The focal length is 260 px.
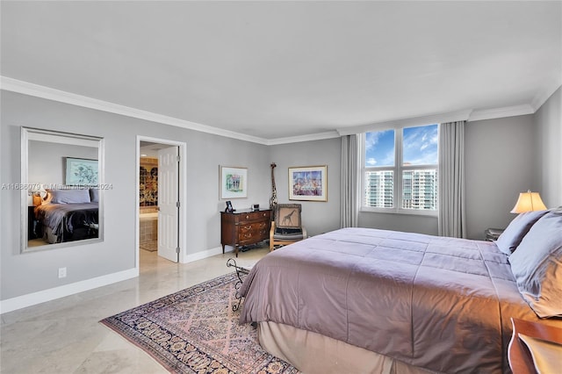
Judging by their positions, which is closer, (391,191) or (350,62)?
(350,62)

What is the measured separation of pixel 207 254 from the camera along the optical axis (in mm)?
5047

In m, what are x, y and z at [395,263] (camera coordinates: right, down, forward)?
(0.87, 0.59, 1.99)

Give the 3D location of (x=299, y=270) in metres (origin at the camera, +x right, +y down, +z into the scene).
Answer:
(0.14, 0.66, 2.06)

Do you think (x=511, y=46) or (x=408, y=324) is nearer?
(x=408, y=324)

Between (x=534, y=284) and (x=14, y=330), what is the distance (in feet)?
13.4

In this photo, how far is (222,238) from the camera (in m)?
5.29

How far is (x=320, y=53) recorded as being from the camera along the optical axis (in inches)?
88.1

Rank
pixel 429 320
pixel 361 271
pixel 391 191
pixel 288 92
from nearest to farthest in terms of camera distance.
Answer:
1. pixel 429 320
2. pixel 361 271
3. pixel 288 92
4. pixel 391 191

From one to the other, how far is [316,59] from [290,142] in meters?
3.73

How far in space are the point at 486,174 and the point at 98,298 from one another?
5609 mm

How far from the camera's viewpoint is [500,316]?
1.35 metres

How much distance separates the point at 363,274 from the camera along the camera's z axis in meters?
1.83

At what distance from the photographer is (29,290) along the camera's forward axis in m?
2.98

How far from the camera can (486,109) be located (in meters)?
3.82

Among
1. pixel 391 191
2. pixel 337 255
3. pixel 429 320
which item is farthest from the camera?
pixel 391 191

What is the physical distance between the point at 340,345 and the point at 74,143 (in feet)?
12.5

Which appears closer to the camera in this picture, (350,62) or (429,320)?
(429,320)

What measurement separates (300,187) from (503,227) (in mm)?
3562

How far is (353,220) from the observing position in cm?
501

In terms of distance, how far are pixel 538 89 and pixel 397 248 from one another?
8.71 feet

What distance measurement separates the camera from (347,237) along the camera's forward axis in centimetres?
290

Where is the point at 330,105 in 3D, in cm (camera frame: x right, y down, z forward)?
(70, -115, 371)
